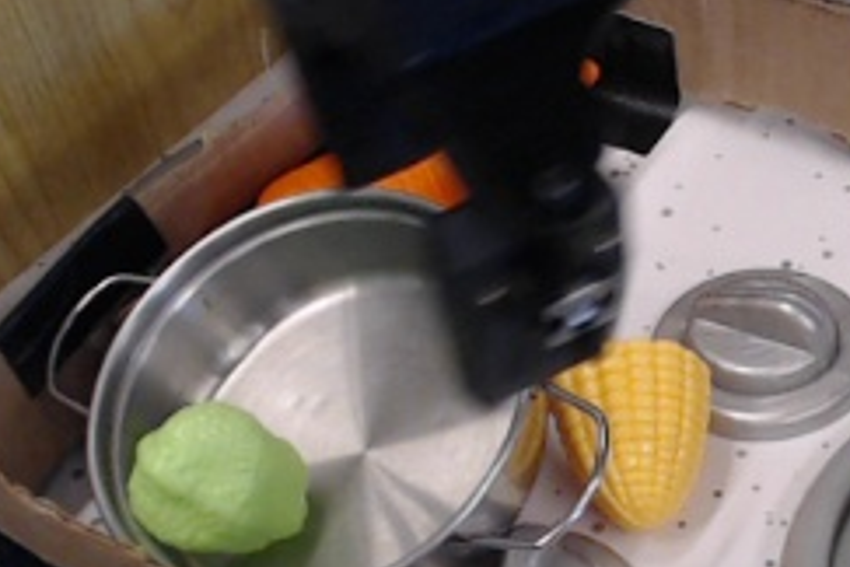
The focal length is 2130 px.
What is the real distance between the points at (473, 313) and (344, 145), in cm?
7.6
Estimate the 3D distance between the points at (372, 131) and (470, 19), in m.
0.08
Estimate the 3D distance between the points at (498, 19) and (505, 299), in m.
0.04
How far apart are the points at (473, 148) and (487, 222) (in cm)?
1.4
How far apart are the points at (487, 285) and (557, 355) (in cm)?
4.3
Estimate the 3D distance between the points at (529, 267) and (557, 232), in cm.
1.7
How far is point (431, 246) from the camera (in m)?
0.32
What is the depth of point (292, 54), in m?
0.36
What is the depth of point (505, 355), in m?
0.35
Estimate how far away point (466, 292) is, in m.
0.32
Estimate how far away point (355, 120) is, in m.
0.38
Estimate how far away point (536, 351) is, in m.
0.35
